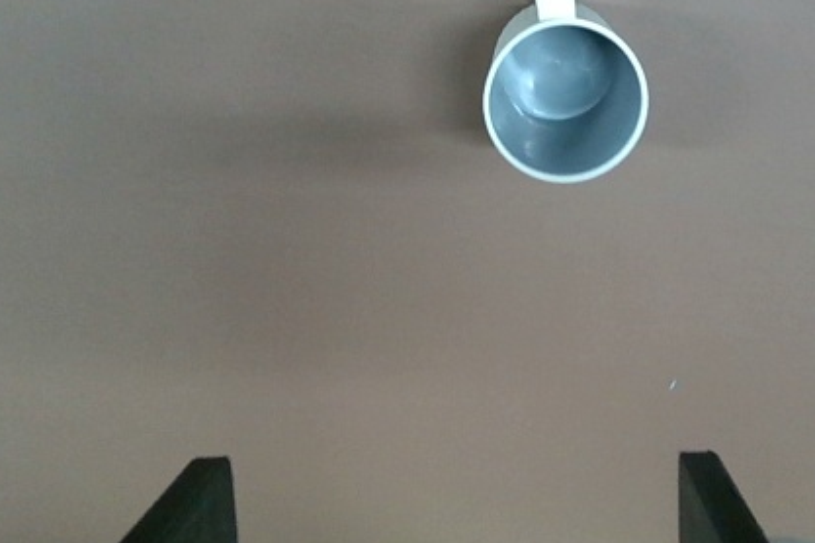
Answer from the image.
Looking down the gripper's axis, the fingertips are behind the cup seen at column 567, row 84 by 309 millimetres.
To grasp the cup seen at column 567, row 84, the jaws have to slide right.
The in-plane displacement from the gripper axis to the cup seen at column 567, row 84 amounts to 49 millimetres right and 89 millimetres up.
